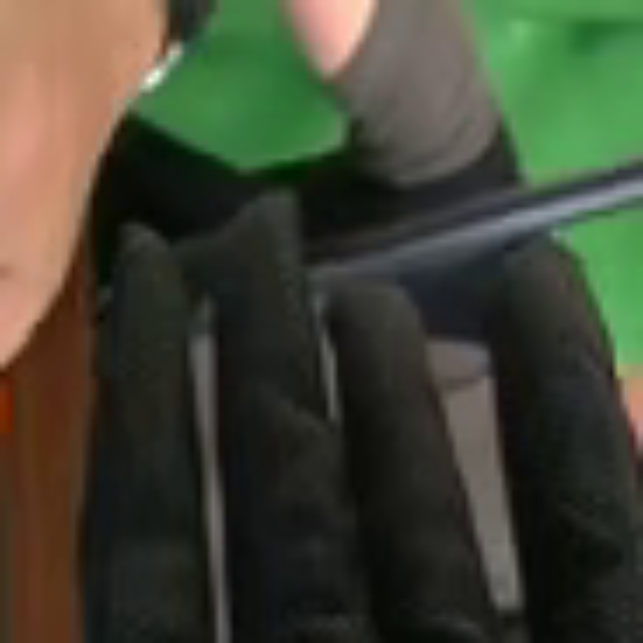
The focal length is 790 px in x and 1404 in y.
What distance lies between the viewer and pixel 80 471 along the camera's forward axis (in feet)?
1.596

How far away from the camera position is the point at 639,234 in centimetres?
145.5

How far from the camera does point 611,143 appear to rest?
148.4cm

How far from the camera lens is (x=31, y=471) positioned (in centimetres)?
42.2
